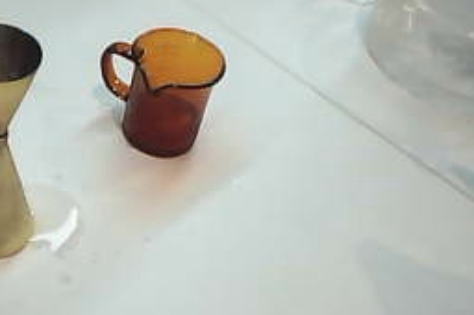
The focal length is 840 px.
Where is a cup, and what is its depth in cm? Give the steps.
Location: (178, 65)
Endpoints: (149, 30), (191, 145)
Size in pixels = √((191 - 149)² + (145 - 30)²) = 122 px
Real size ≈ 7.6 cm
Depth = focal length · real size / size in pixels = 840 · 7.6 / 122 = 52.3 cm
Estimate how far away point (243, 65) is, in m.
0.611
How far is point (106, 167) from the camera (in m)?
0.519
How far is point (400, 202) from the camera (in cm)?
54.3
